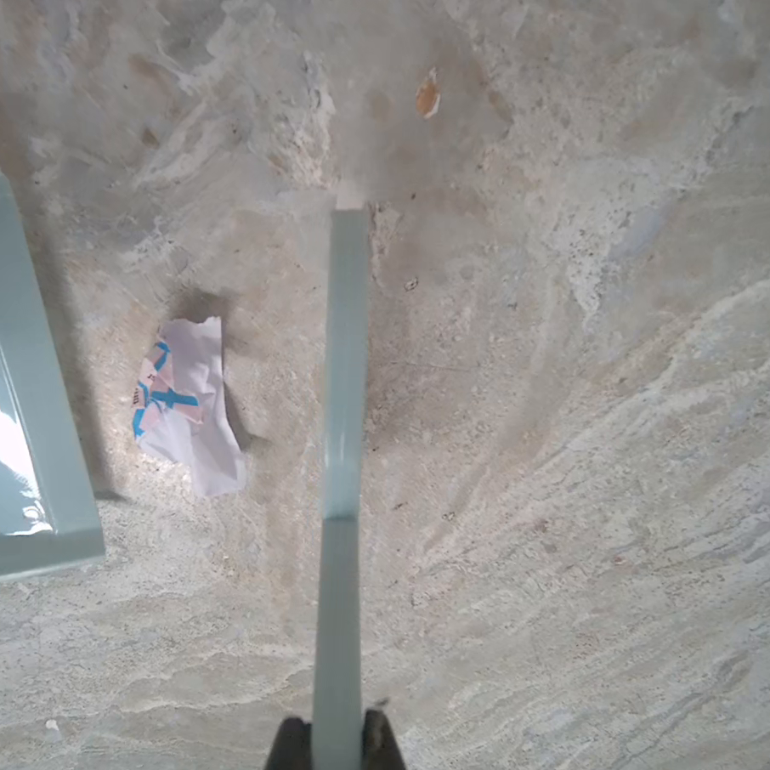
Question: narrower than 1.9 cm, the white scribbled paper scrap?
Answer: No

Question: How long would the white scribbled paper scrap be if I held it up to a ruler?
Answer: 6.7 cm

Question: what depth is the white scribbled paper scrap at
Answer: 21.7 cm

